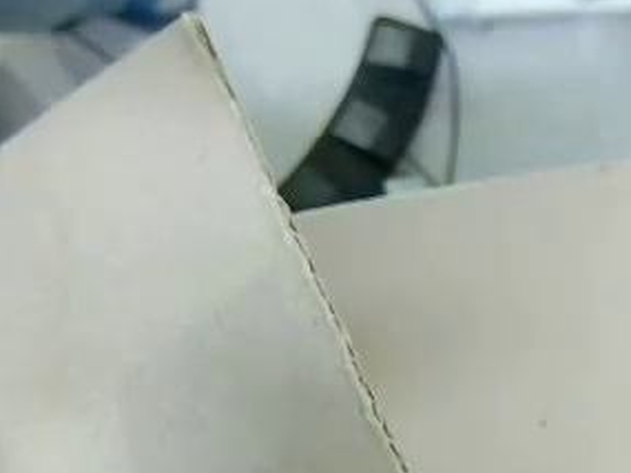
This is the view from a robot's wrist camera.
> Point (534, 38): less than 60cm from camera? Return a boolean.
False
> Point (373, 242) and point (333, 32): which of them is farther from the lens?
Point (333, 32).
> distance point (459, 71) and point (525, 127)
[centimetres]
About 12.7cm.
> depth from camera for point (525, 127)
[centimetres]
About 116.6cm.
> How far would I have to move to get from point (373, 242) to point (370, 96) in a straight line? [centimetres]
About 83.1cm.
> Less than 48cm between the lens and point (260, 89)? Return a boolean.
False
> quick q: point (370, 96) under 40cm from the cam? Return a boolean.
False
